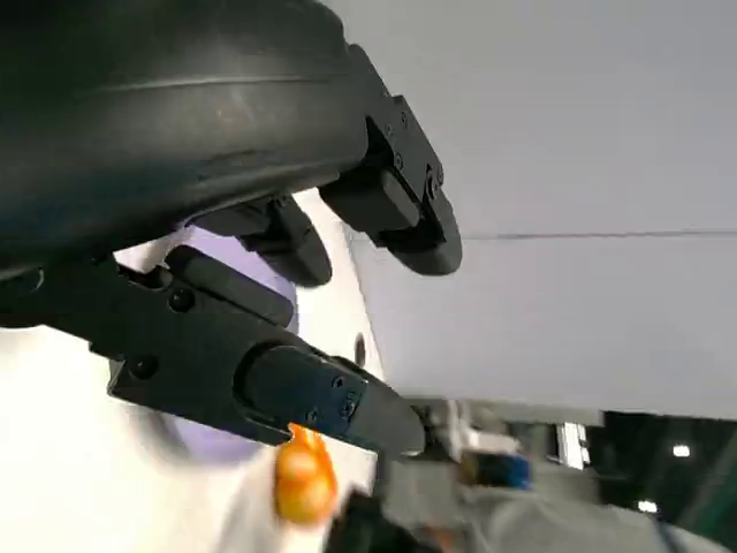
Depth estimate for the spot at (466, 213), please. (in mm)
about 621 mm
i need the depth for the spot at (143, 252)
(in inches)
about 11 in
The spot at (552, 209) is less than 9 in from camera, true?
no
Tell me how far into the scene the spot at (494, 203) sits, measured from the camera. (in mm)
about 599 mm
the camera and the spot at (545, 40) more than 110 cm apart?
no
